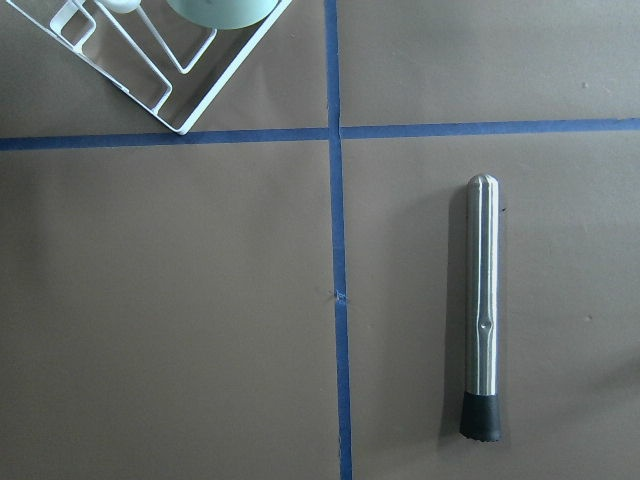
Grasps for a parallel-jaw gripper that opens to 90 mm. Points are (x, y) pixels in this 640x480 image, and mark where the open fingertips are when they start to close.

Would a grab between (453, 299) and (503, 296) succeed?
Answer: Yes

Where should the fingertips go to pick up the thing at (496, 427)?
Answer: [[451, 303], [504, 305]]

